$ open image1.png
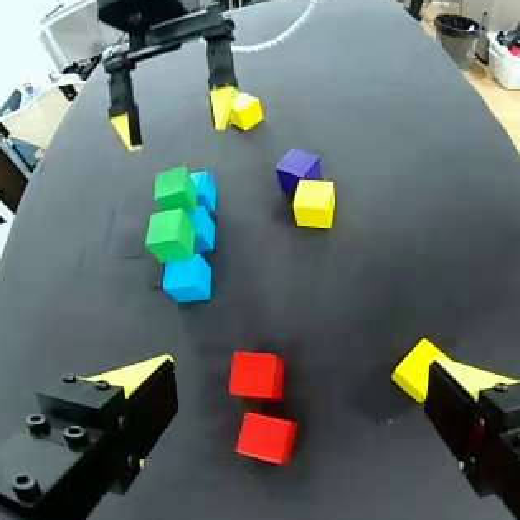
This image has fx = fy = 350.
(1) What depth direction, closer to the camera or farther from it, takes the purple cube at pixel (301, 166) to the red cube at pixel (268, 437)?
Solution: closer
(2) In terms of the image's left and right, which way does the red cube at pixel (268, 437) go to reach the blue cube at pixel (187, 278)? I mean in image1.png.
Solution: left
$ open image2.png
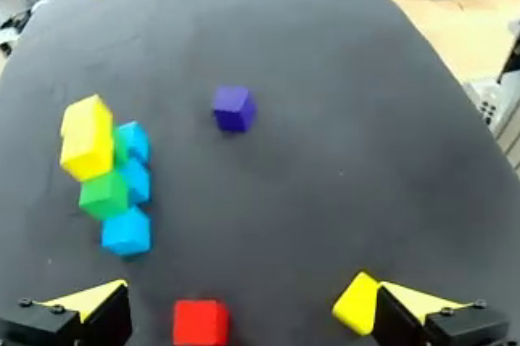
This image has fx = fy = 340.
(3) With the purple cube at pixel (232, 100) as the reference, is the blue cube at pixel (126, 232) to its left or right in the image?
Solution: left
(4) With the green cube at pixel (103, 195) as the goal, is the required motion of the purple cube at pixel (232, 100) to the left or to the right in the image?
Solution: left
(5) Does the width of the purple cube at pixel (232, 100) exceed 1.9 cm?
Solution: yes
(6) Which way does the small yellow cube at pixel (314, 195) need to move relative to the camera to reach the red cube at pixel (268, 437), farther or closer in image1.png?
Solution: closer
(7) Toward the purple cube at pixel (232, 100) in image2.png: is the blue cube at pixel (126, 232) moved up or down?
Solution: up
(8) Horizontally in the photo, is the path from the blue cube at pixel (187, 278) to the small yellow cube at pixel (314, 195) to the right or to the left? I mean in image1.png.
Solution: right
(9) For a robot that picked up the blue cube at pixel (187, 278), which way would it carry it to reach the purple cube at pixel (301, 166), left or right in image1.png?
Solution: right
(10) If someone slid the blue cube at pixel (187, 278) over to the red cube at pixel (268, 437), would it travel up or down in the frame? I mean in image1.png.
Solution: down
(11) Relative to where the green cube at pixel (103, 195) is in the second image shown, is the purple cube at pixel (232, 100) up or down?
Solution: up
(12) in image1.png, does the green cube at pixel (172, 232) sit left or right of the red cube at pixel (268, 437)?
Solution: left
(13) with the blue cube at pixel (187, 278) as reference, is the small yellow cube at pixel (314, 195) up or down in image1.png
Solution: up
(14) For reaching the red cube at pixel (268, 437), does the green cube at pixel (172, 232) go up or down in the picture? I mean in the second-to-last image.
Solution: down
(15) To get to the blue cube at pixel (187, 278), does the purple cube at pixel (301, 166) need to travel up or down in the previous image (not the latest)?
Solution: down
